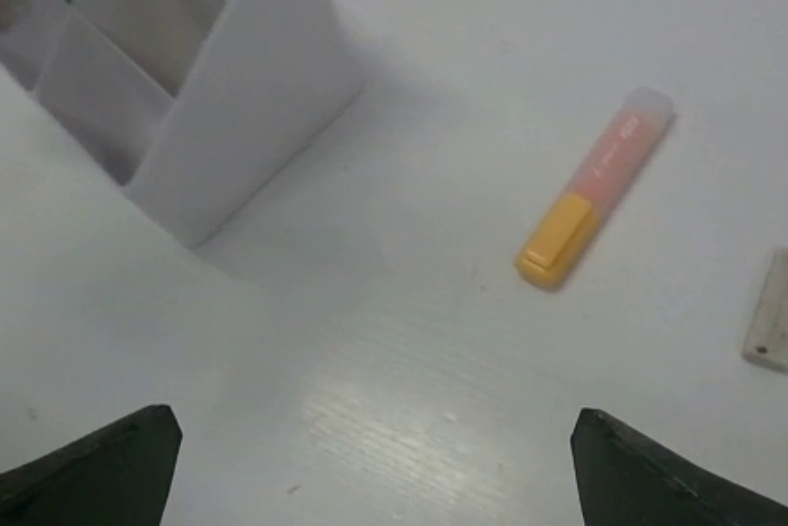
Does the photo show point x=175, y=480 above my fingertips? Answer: no
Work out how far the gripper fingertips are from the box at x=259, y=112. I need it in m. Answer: 0.256
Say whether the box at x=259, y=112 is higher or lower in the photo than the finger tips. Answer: higher
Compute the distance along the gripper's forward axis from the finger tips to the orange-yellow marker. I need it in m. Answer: 0.191
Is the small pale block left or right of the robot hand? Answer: right
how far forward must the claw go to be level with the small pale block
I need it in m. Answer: 0.123
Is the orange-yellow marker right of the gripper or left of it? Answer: right
